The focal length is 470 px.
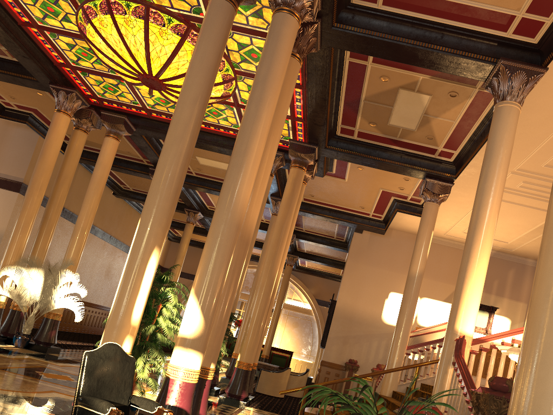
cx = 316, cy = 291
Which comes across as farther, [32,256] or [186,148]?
[32,256]

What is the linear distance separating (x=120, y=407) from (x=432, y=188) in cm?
861

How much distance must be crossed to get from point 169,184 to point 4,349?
22.3ft

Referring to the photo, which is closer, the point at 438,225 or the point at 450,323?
the point at 450,323

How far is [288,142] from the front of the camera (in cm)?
1126

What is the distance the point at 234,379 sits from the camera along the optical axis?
32.3ft

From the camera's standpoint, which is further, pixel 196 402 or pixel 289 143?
pixel 289 143

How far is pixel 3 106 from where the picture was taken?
13562 mm

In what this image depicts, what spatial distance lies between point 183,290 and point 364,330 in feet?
48.8

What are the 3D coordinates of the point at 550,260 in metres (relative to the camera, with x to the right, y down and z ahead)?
(0.98, -0.13, 1.95)

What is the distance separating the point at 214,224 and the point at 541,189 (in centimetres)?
850

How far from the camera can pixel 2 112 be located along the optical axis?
13.7 m

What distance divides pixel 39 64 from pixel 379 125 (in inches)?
290

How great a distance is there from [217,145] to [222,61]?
361 cm

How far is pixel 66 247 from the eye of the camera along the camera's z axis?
17323mm

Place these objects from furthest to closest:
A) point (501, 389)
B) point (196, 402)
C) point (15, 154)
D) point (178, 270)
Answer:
point (178, 270) > point (15, 154) > point (196, 402) > point (501, 389)

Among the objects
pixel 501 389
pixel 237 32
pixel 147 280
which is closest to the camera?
pixel 501 389

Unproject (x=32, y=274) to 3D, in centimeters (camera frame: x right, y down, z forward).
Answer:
(-626, -37, 1046)

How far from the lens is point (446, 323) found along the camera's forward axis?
11435 mm

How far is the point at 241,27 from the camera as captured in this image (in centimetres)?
756

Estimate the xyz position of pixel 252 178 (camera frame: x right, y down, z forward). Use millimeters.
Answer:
(-742, -1340, 5563)

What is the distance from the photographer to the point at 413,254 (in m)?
10.7

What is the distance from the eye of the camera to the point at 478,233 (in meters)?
6.23
